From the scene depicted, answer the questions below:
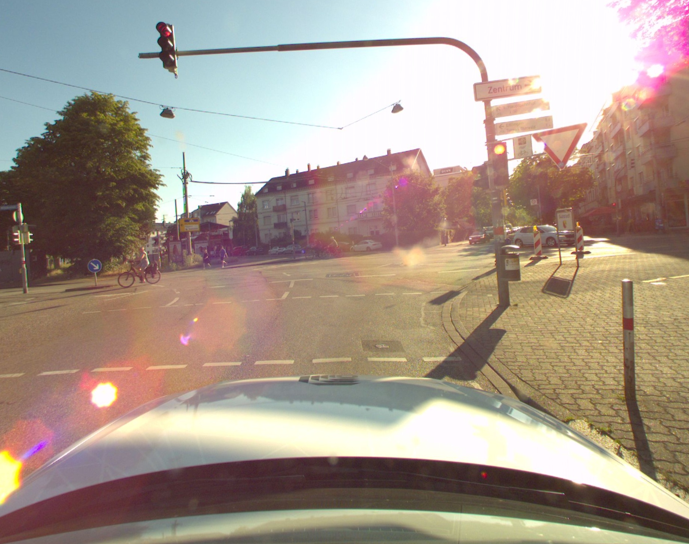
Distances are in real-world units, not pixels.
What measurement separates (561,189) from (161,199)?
39548 mm

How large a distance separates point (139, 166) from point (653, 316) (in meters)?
34.6

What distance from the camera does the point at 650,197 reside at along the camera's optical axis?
1444 inches

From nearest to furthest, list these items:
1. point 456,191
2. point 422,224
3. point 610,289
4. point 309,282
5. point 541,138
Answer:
point 541,138
point 610,289
point 309,282
point 422,224
point 456,191

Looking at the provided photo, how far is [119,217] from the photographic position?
3058 centimetres

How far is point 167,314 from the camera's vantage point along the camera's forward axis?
8.13 meters

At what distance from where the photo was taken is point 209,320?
7205 mm

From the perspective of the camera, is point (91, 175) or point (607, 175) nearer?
point (91, 175)

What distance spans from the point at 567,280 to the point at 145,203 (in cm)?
3316

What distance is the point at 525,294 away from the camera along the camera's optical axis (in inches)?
319

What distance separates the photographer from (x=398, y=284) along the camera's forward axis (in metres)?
11.1

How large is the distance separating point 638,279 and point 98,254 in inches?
1360

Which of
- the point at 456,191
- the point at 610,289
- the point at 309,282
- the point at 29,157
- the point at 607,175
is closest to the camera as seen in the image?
the point at 610,289

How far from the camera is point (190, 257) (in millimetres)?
31676

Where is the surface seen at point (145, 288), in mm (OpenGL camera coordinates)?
(-7978, -653, -14113)

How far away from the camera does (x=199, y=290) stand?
12.3 m

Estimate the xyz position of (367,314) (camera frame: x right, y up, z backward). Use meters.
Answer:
(0.42, -0.81, -7.22)

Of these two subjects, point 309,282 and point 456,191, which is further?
point 456,191

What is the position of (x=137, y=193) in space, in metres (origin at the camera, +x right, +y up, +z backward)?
(-18.39, 6.80, -30.37)

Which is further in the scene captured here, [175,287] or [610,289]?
[175,287]

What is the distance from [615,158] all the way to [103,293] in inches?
2392

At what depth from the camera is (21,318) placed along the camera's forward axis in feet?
30.4

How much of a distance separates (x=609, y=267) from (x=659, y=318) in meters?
6.07
